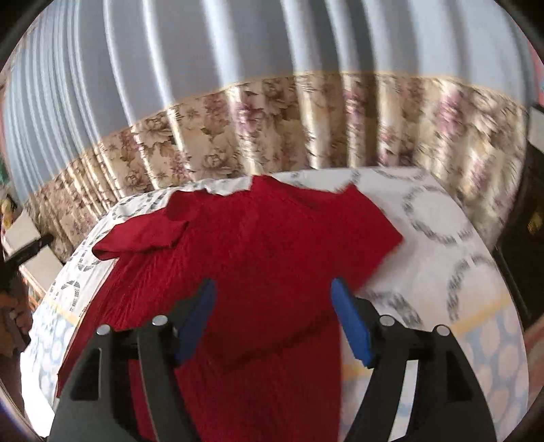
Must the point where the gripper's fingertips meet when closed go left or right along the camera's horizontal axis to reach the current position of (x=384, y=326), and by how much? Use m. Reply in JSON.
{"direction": "right", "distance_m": 0.044}

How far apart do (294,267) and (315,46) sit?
520 millimetres

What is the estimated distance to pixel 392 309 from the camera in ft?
0.66

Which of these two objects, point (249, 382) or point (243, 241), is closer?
point (249, 382)

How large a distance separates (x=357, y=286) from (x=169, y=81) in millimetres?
692

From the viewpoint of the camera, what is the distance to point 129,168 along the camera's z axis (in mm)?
749

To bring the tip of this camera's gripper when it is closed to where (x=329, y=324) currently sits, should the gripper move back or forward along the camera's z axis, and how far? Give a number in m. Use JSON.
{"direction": "forward", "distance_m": 0.066}

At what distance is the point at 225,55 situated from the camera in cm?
42.1

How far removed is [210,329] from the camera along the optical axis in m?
0.21

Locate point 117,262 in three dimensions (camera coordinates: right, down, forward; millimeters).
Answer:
(-319, 80, 337)

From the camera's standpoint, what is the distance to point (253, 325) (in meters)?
0.21

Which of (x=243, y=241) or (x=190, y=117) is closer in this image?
(x=243, y=241)

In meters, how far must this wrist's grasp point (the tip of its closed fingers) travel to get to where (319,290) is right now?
0.12

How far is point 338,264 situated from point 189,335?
20.4 cm

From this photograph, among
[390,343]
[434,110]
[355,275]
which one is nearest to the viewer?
[390,343]

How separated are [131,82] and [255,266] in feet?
2.59

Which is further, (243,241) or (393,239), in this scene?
(243,241)

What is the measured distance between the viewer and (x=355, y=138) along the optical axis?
20.30 inches

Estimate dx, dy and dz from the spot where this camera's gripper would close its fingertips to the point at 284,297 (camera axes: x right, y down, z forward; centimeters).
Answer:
(1.2, 4.8, 10.0)

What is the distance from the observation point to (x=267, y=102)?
0.53 metres

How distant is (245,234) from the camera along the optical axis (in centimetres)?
32.9

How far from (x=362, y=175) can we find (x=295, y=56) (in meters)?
0.35

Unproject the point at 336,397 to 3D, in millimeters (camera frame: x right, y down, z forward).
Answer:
(57, 157, 133)

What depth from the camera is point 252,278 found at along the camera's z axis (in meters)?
0.26

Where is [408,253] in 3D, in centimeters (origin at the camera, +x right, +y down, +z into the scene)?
(19.7, 4.4, 25.6)

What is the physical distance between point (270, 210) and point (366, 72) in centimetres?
46.7

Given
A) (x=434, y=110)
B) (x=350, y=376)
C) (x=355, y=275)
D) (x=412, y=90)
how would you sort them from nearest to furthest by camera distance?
(x=350, y=376) → (x=355, y=275) → (x=434, y=110) → (x=412, y=90)
